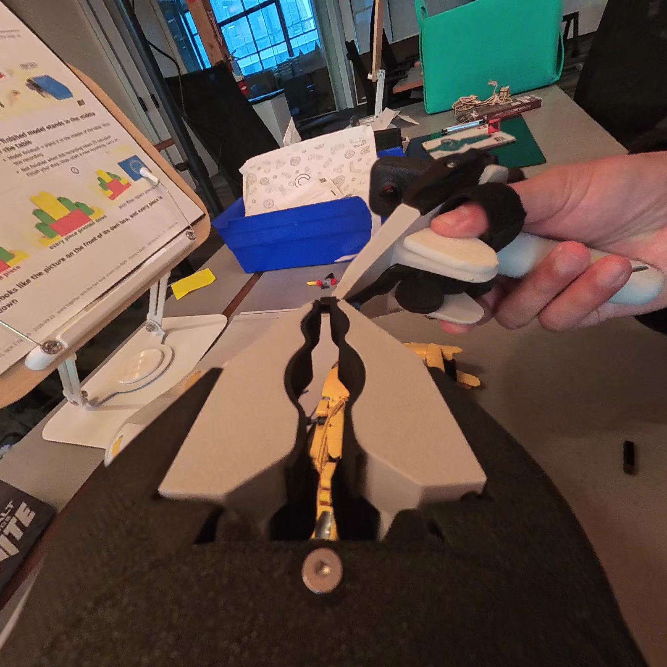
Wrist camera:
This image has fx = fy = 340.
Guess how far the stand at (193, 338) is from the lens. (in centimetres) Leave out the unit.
48
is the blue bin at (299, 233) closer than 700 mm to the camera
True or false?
True.
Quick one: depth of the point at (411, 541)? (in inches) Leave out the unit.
2
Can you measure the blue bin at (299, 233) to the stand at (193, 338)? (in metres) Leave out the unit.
0.22
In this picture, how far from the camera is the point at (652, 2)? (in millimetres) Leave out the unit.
857
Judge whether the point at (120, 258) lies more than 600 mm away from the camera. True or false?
False.
